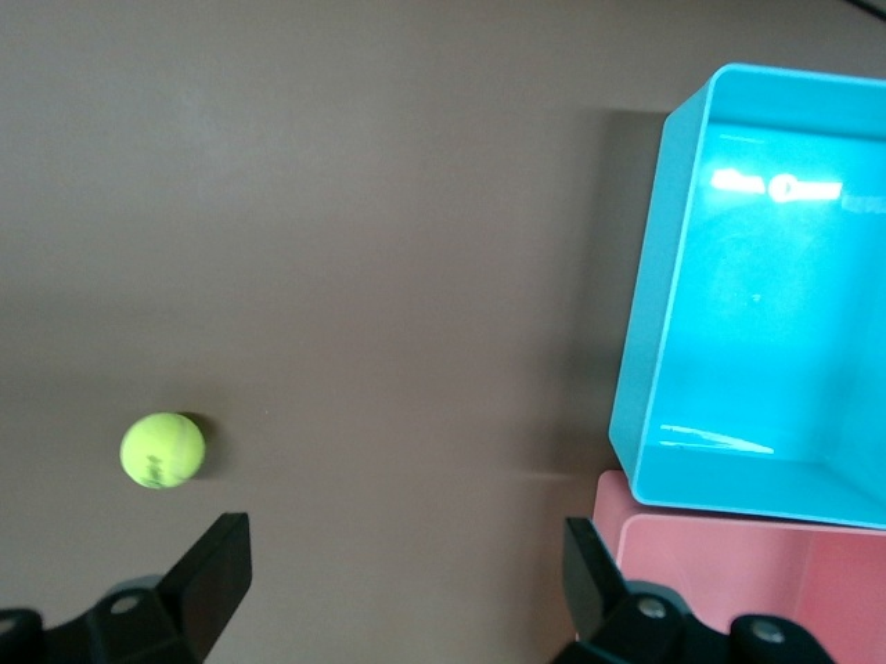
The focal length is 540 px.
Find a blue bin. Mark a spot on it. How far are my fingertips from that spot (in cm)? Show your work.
Where the fingertips would meet: pixel (410, 529), depth ~ 16.4 cm
Blue bin: pixel (749, 411), depth ~ 50.3 cm
Ahead = object depth - fingertip depth = 50.3 - 16.4 = 33.9 cm
Right of the fingertips ~ 29.8 cm
Down from the fingertips ~ 1.3 cm
Distance = sqrt(ahead**2 + right**2 + down**2) = sqrt(33.9**2 + 29.8**2 + 1.3**2) = 45.2 cm
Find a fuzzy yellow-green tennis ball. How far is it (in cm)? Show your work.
Pixel: (161, 448)
Edge pixels: (162, 412), (162, 487)
Size in pixels = 487 - 412 = 75 px
Physical size ~ 6.5 cm
Distance from the camera = focal length * physical size / size in pixels = 540 * 6.5 / 75 = 46.8 cm
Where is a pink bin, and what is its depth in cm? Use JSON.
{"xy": [813, 574], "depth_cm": 52.5}
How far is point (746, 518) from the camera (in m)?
0.42
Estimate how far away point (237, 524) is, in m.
0.14
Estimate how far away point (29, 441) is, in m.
0.51
